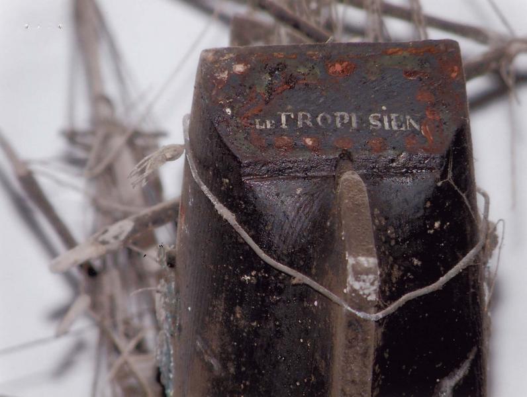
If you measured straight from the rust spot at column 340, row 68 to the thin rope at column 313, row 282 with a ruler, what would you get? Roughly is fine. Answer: Looks like 6 cm.
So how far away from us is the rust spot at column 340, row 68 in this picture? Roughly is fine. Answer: 27 cm, roughly.
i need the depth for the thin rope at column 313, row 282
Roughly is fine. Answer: 26 cm, roughly.
